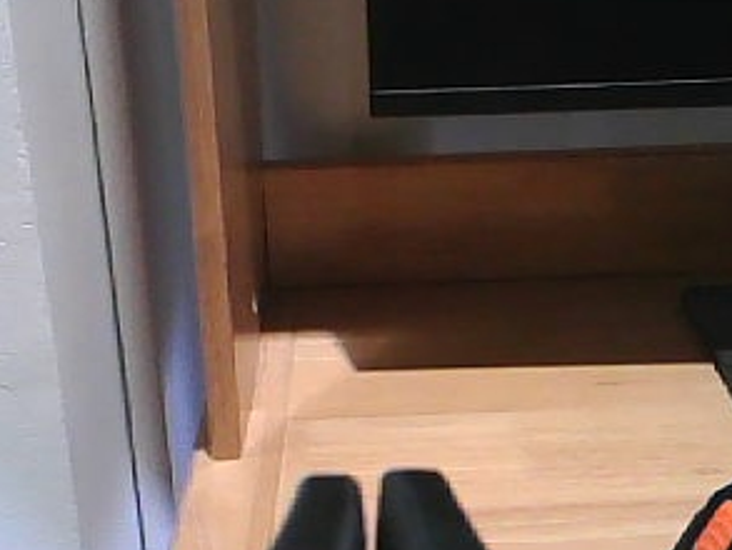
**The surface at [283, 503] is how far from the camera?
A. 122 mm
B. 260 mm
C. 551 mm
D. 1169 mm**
C

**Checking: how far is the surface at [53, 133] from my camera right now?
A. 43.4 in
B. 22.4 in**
B

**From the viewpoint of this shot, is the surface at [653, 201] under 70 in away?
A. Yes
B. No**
A

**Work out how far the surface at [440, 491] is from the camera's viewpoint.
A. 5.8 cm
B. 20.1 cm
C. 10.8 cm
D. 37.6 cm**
C

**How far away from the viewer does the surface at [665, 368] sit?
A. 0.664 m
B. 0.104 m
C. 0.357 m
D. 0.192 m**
A

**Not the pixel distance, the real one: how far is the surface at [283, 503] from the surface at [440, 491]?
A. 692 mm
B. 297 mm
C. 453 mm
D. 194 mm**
C

